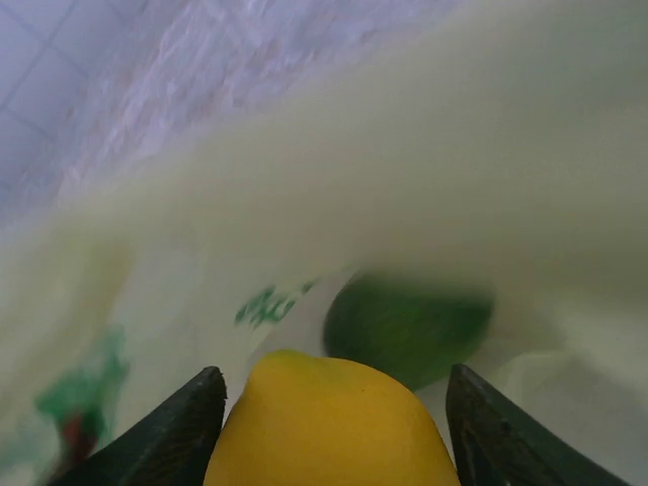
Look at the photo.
[INFO] the yellow fruit @ [329, 425] camera range: 81 millimeters
